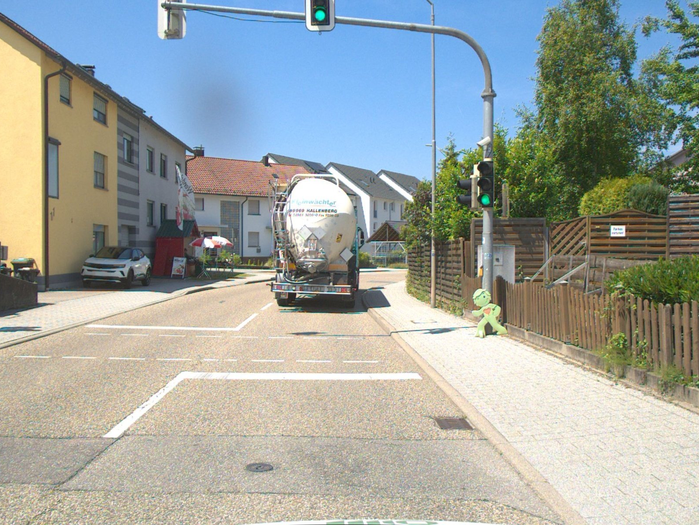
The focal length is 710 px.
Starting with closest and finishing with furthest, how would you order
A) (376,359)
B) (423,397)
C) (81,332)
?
(423,397) → (376,359) → (81,332)

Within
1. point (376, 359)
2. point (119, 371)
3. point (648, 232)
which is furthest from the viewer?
point (648, 232)

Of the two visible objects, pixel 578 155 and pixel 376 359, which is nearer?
pixel 376 359

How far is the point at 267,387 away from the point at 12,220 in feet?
61.4

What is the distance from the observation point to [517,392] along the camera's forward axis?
313 inches

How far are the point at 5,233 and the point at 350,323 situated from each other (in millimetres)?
13693

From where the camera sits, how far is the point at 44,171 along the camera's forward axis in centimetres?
2400

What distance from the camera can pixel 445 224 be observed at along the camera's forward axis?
756 inches

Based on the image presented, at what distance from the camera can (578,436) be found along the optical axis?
600 centimetres

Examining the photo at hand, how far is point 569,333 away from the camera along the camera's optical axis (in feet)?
32.6

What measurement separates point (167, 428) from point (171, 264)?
32.2 metres

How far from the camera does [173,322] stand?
16625 mm

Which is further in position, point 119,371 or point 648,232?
point 648,232

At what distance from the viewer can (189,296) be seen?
25.6 m

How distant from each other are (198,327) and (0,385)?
23.9ft

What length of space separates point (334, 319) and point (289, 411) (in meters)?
11.3

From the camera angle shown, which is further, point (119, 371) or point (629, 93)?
point (629, 93)

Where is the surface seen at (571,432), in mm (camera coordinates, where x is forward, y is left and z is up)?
(6126, -1922, -1404)

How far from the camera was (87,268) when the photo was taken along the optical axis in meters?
26.1

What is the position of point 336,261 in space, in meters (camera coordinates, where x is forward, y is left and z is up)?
(20.78, 0.38, 0.02)

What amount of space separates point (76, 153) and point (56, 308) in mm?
10487

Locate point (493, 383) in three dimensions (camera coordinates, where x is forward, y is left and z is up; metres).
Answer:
(8.45, -1.73, -1.37)

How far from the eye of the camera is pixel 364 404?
25.1 feet
